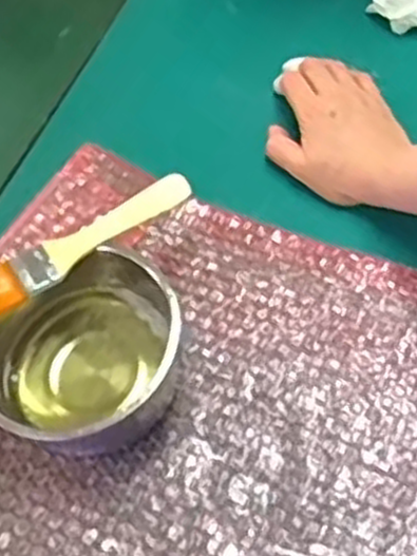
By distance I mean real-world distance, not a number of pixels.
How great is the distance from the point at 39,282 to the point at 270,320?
0.154 meters

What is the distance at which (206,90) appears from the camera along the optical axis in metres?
0.796

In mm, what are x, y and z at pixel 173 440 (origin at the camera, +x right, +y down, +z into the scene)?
(-20, 99, 545)

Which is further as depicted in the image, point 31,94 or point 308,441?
point 31,94

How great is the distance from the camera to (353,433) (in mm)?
534

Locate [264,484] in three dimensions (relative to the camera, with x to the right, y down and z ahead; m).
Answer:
(0.035, 0.123, 0.526)

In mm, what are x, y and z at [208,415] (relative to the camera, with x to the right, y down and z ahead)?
(1, 85, 550)

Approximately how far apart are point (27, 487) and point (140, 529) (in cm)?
7.5

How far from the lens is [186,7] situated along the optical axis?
2.531 feet

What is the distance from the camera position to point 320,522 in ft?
1.678

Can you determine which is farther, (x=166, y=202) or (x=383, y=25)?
(x=383, y=25)

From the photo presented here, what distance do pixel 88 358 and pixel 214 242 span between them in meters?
0.120

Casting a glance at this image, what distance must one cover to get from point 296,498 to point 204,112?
0.411 m

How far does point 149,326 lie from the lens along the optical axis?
1.848ft

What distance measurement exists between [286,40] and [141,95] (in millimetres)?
152

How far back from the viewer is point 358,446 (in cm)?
53.0

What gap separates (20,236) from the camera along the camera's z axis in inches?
23.56

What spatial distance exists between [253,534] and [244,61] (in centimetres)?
43.9

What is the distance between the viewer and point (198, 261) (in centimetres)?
60.7

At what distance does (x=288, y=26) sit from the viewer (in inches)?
29.55

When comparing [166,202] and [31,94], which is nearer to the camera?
[166,202]
